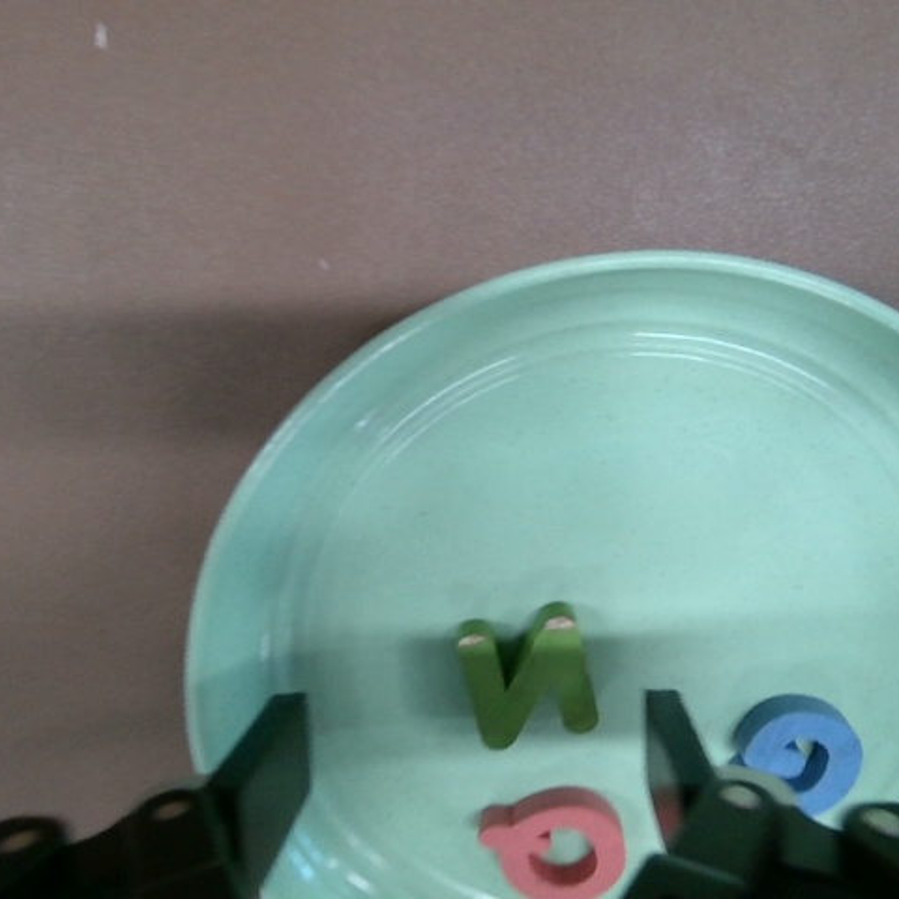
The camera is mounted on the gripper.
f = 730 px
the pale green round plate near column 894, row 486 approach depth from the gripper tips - 8 millimetres
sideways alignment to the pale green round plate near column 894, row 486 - Right 97 millimetres
